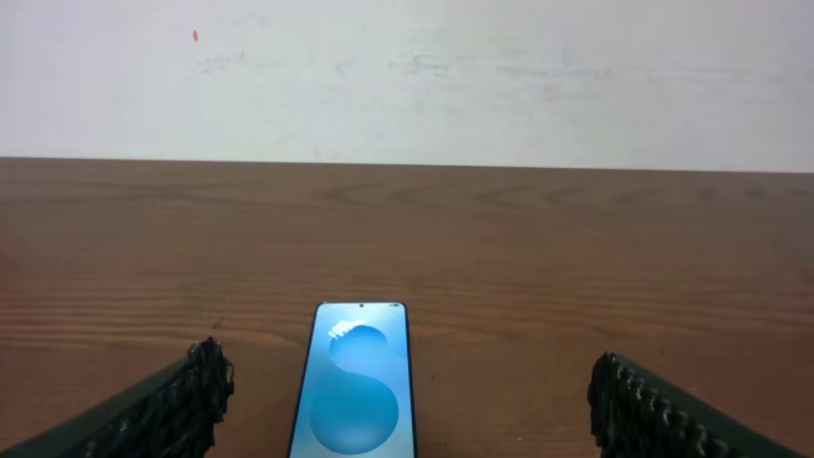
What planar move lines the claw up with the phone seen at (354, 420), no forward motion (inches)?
left 1.3, then down 5.8
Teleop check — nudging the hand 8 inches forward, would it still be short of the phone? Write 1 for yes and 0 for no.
0
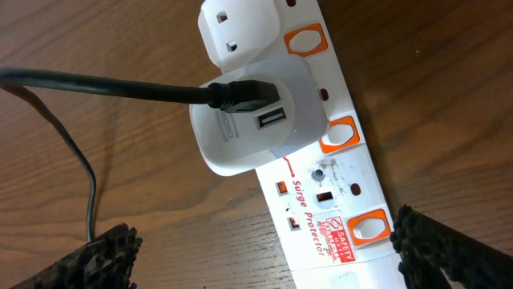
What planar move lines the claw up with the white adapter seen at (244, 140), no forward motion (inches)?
left 0.2, then up 0.8
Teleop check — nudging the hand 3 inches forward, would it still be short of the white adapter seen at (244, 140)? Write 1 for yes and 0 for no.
0
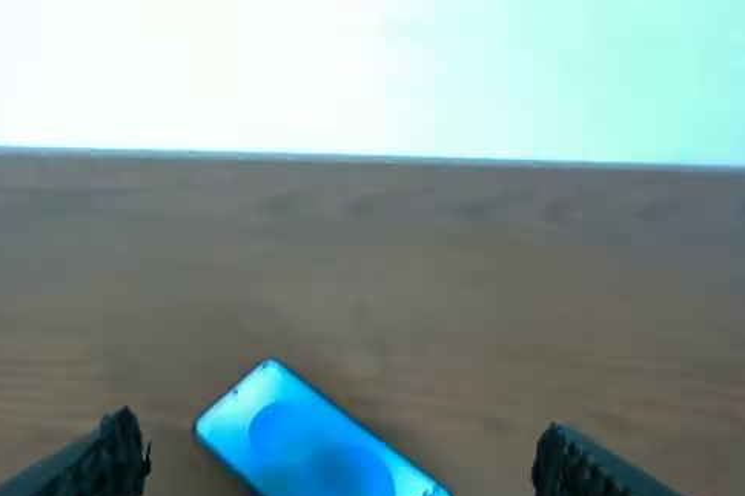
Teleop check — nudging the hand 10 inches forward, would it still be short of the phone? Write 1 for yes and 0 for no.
0
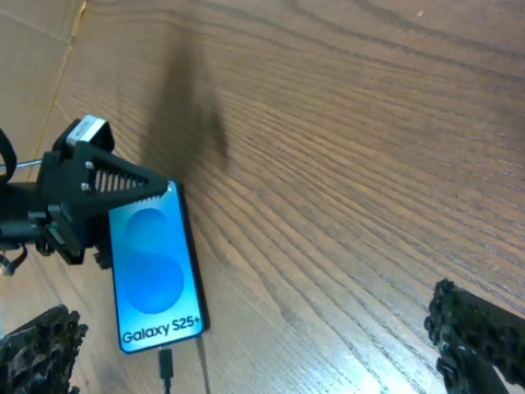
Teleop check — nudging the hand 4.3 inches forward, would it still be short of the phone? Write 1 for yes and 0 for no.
1
